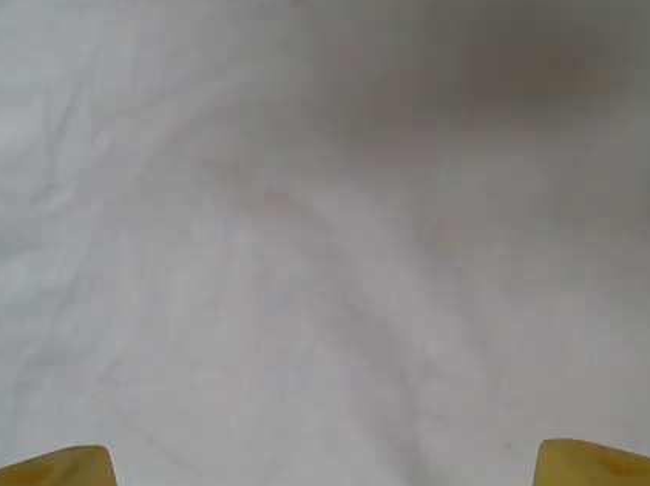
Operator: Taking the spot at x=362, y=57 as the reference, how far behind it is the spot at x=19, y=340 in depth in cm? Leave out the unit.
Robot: 5.4
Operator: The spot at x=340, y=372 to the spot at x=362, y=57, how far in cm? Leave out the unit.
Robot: 8.6
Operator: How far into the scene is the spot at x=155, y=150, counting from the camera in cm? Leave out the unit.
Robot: 18.5
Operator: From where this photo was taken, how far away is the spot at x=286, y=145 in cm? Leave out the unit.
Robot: 16.9
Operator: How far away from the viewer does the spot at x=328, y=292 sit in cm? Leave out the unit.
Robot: 16.8
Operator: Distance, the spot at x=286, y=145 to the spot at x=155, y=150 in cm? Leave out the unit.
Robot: 4.4
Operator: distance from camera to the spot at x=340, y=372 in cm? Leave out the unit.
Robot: 16.9
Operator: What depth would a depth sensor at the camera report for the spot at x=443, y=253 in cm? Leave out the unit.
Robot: 15.5
